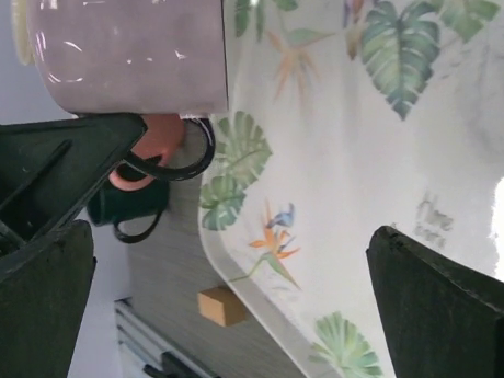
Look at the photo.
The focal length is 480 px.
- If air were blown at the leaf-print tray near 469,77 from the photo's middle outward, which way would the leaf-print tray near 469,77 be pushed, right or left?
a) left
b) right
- b
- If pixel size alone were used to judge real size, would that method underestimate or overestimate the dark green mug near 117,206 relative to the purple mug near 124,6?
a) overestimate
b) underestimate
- b
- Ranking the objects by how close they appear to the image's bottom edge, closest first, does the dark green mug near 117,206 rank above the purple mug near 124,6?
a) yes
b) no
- a
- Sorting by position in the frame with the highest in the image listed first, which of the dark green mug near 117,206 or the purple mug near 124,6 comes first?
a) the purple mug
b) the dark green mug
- a
